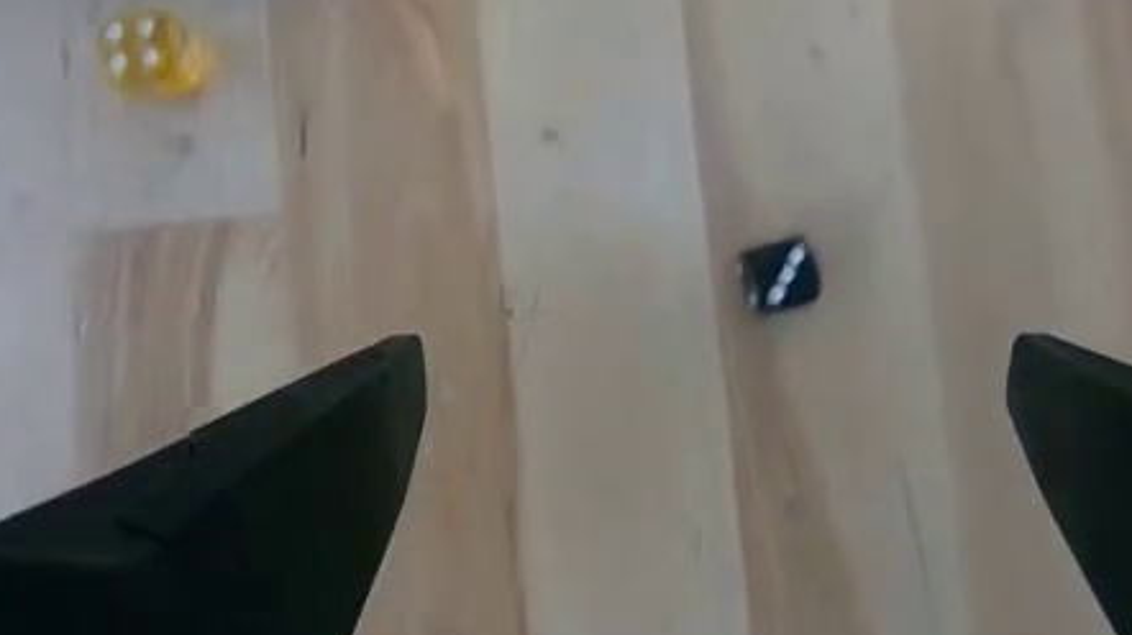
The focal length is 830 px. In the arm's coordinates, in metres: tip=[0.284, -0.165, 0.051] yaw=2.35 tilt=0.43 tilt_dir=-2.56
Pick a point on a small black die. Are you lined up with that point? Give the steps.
Small black die: pixel (779, 275)
Going straight down, the gripper lands at: (669, 334)
Error right in the picture ≈ 0.020 m
Error up in the picture ≈ 0.012 m
Picture right, in the arm's axes = (cos(yaw), sin(yaw)) = (cos(2.35), sin(2.35)) = (-0.703, 0.711)
Picture up, in the arm's axes = (-sin(yaw), cos(yaw)) = (-0.711, -0.703)
Move = error right * picture right + error up * picture up = 0.020 * (-0.703, 0.711) + 0.012 * (-0.711, -0.703) = (-0.023, 0.006) m
New position = tip + move = (0.284, -0.165) + (-0.023, 0.006) = (0.261, -0.159) m
Distance to move = sqrt((-0.023)^2 + 0.006^2) = 0.024 m
Lined up (within 0.02 m)? 0.024 >= 0.02, so no
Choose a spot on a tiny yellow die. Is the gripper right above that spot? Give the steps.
Tiny yellow die: pixel (154, 55)
Going straight down, the gripper lands at: (669, 334)
Error right in the picture ≈ -0.104 m
Error up in the picture ≈ 0.057 m
Picture right, in the arm's axes = (cos(yaw), sin(yaw)) = (cos(2.35), sin(2.35)) = (-0.703, 0.711)
Picture up, in the arm's axes = (-sin(yaw), cos(yaw)) = (-0.711, -0.703)
Move = error right * picture right + error up * picture up = -0.104 * (-0.703, 0.711) + 0.057 * (-0.711, -0.703) = (0.033, -0.114) m
New position = tip + move = (0.284, -0.165) + (0.033, -0.114) = (0.317, -0.279) m
Distance to move = sqrt(0.033^2 + (-0.114)^2) = 0.119 m
Lined up (within 0.02 m)? 0.119 >= 0.02, so no
